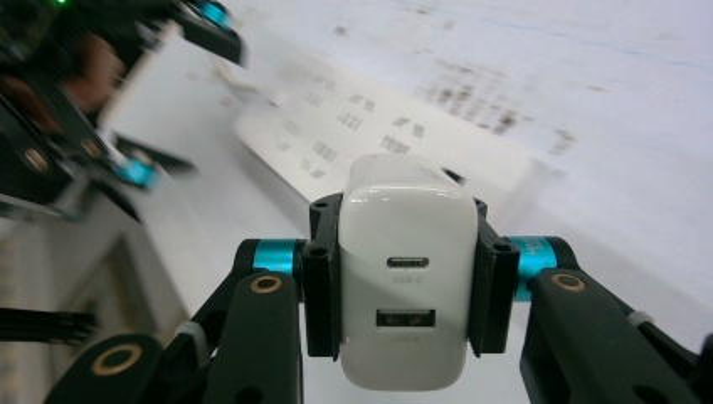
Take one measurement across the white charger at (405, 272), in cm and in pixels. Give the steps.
True size ≈ 2.9 cm
Edges: (342, 272), (471, 272)
Apparent size = 471 − 342 = 129 px
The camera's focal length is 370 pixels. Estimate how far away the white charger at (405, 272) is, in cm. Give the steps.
Depth = focal length × true size / apparent size = 370 × 2.9 / 129 = 8.3 cm
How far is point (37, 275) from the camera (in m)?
2.137
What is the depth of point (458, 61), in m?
0.243
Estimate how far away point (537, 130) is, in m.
0.200
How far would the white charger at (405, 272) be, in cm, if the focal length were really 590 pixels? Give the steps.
Depth = focal length × true size / apparent size = 590 × 2.9 / 129 = 13.3 cm
